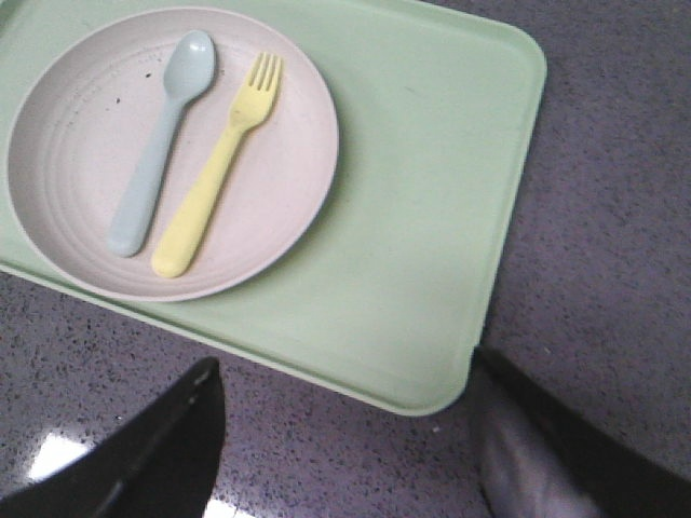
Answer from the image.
Relative to the end effector, the fork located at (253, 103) falls on the left.
In camera coordinates, the plate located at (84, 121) has a depth of 347 mm.
Counting only the direction the gripper points, the fork is ahead of the jaw tips by 259 mm.
For the fingertips to be even with the tray located at (370, 312), the arm must advance 178 mm.
The axial distance from the jaws to the spoon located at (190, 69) is 271 mm.
With respect to the fingers, the spoon is located on the left.
